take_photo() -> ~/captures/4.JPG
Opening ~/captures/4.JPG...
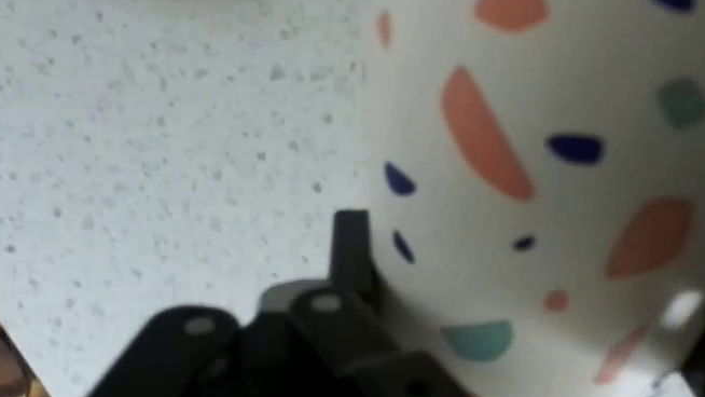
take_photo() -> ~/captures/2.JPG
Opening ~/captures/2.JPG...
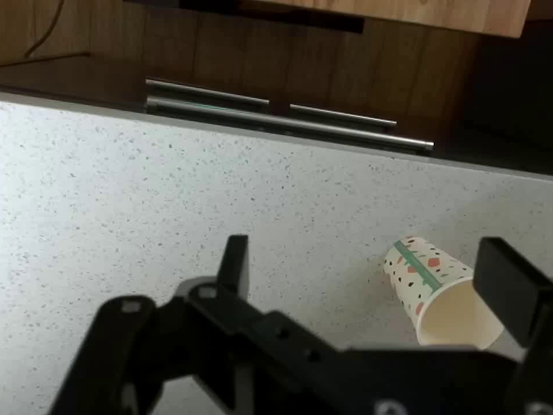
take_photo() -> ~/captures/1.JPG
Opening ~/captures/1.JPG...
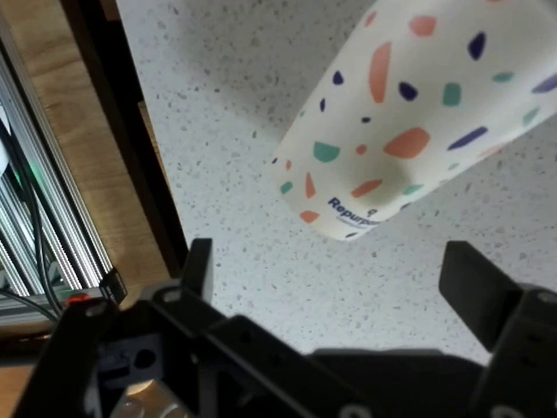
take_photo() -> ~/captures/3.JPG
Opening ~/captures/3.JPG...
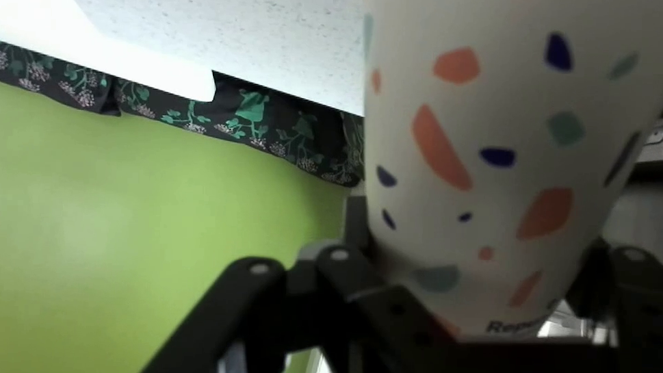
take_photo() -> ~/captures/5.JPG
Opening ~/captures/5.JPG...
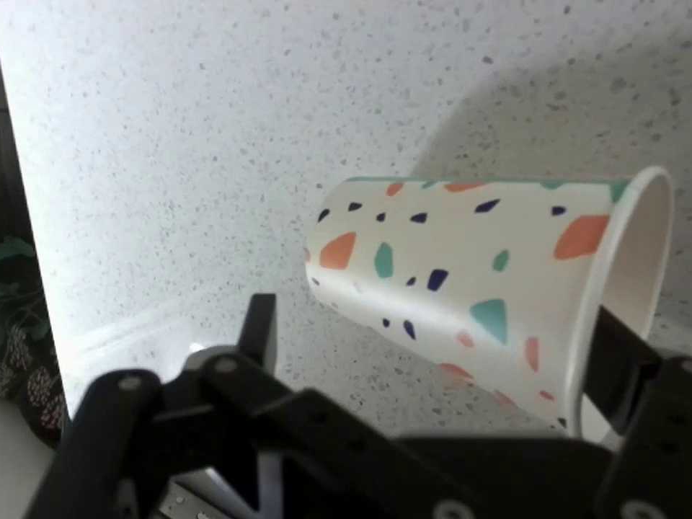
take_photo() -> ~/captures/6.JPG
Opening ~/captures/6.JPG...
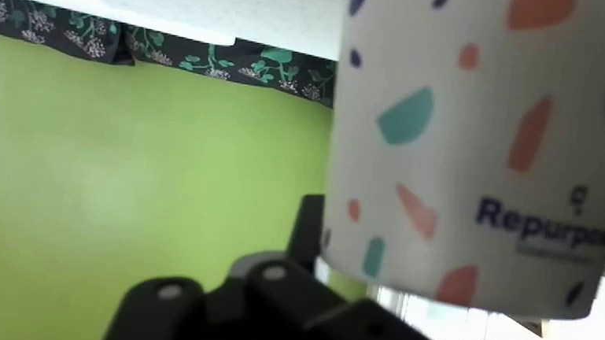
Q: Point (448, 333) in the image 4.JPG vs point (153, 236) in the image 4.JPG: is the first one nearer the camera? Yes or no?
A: Yes.
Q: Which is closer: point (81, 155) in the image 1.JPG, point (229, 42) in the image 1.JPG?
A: Point (229, 42) in the image 1.JPG.
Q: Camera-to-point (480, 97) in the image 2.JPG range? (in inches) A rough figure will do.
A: The camera is 44 inches from point (480, 97) in the image 2.JPG.
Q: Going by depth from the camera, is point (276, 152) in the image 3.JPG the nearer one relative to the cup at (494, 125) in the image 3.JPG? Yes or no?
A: No.
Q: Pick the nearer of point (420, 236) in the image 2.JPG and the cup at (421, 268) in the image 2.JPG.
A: The cup at (421, 268) in the image 2.JPG sits closer.
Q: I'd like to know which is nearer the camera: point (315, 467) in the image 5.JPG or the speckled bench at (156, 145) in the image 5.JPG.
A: Point (315, 467) in the image 5.JPG, it seems.
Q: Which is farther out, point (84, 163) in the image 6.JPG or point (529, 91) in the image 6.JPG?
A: point (84, 163) in the image 6.JPG
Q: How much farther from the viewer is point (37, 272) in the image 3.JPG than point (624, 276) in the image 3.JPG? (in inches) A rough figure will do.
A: 76 inches behind.
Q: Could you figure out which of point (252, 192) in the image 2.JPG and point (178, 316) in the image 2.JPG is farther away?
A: Point (252, 192) in the image 2.JPG, by depth.
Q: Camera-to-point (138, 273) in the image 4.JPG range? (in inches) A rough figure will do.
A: Close to 10 inches.
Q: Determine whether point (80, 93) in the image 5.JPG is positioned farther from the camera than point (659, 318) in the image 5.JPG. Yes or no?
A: Yes.
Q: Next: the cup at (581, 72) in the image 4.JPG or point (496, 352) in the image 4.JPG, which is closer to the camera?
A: the cup at (581, 72) in the image 4.JPG
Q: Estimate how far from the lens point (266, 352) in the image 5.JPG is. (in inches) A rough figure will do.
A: Maybe 5 inches.
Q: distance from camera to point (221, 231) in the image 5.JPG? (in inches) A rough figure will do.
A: Estimated at 13 inches.
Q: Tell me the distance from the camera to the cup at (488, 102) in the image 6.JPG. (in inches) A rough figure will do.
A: About 4 inches.
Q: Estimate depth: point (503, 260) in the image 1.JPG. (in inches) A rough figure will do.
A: Depth: 10 inches.
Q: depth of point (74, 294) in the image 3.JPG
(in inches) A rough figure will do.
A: About 81 inches.
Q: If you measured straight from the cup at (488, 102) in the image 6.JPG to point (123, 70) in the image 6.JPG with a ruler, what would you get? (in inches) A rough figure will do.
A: Estimated: 87 inches.
